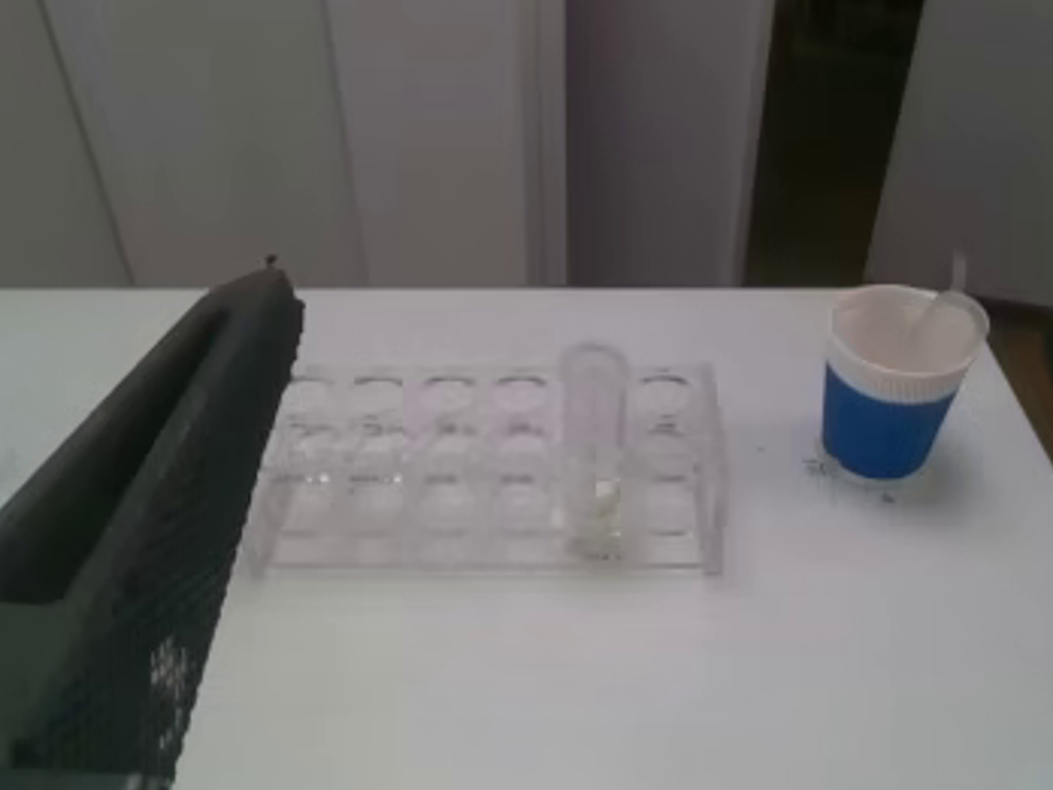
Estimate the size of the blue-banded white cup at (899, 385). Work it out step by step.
Real size ≈ 10.3 cm
Endpoints: (885, 480), (914, 289)
Size in the image = √((914 - 885)² + (480 - 289)²) = 193 px
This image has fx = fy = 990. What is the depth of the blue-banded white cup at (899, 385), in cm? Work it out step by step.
Distance from the camera = focal length × real size / size in the image = 990 × 10.3 / 193 = 52.8 cm
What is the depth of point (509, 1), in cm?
106.9
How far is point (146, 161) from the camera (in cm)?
149.6
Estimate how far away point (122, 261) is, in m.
1.616
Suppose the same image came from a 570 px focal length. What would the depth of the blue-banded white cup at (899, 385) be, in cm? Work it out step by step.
Distance from the camera = focal length × real size / size in the image = 570 × 10.3 / 193 = 30.4 cm
